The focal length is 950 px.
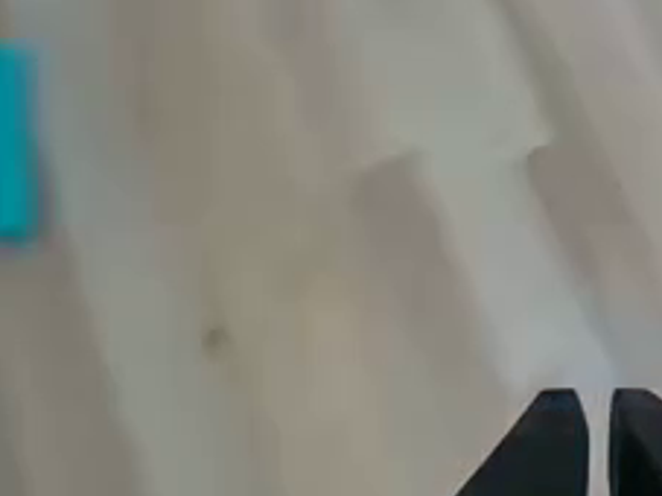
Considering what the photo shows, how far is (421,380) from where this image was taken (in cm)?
30.8

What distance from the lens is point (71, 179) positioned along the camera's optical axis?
38.1cm

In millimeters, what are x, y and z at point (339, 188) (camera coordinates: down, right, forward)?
(-20, 4, 333)

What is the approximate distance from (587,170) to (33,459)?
0.736 ft

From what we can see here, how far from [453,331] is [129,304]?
12.3 centimetres

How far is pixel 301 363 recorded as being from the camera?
1.075ft

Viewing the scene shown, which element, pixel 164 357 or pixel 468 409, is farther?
pixel 164 357

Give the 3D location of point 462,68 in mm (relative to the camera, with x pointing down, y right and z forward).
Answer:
(-61, 45, 321)

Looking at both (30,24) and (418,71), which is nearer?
(418,71)

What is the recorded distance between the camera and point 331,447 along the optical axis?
0.318m

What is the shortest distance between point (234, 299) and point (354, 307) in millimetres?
45

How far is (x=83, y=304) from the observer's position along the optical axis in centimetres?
37.0

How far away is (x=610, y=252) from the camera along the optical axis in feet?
0.945

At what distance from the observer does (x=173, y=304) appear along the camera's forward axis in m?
0.353

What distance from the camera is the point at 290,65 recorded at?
349mm

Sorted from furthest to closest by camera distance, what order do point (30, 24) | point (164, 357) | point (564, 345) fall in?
point (30, 24) > point (164, 357) > point (564, 345)

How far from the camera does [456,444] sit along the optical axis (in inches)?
11.79

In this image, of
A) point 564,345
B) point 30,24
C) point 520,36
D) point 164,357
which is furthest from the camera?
point 30,24

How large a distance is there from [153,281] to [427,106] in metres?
0.117

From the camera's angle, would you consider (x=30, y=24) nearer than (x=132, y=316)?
No

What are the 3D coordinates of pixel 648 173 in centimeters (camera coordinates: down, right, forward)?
(-2.4, 10.0, 28.7)

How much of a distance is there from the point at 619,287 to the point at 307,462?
0.388 feet

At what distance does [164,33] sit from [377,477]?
183mm
